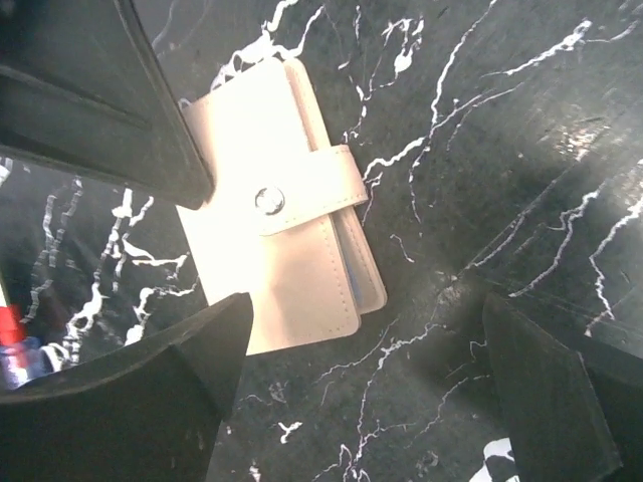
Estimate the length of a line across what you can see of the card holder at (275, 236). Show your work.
True size: about 10.3 cm
Opposite edges: (232, 79), (316, 340)
Apparent size = sqrt((316 - 232)^2 + (340 - 79)^2) = 274 px
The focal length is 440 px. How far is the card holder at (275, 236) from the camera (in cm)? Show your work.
Depth = focal length * true size / apparent size = 440 * 10.3 / 274 = 16.5 cm
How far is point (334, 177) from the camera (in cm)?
15.0
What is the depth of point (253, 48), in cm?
17.9
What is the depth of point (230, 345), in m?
0.13
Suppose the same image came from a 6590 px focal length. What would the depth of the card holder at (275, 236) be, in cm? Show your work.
Depth = focal length * true size / apparent size = 6590 * 10.3 / 274 = 247.7 cm
